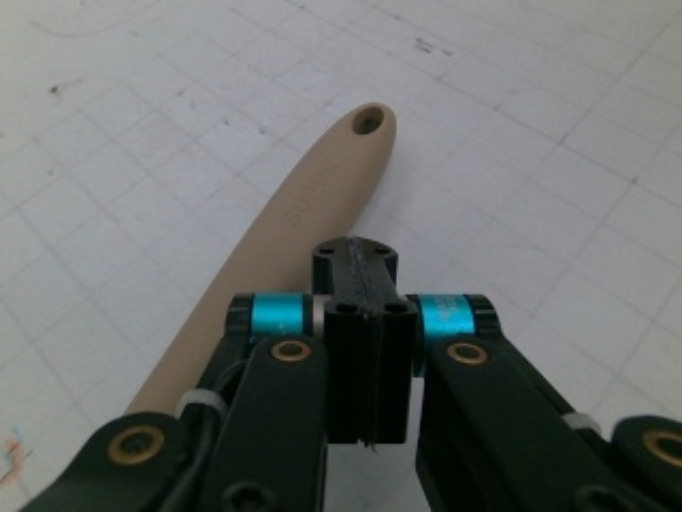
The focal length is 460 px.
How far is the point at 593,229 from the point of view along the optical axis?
0.459 ft

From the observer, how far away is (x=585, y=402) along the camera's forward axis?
116 mm

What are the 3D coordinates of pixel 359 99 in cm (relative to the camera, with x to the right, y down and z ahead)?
(0.6, -5.6, 16.7)

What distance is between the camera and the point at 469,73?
0.17 meters

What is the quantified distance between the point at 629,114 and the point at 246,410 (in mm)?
166

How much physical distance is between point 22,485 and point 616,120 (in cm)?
20.4

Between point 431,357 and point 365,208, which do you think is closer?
point 431,357

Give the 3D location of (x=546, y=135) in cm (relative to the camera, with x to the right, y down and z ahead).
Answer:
(6.7, -4.0, 15.8)

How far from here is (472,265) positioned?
0.441ft

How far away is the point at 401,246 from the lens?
13.8 centimetres

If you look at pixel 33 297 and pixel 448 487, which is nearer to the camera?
pixel 448 487

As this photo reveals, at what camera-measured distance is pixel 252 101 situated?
168mm

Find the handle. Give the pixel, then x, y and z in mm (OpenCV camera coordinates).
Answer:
(301,203), at (-10, -13, 116)

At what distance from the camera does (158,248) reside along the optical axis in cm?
13.8

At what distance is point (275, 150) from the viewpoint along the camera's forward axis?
157 mm

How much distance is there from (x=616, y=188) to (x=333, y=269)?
107mm

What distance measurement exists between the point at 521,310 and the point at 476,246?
2.2cm

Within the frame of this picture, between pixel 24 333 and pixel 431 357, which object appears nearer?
pixel 431 357
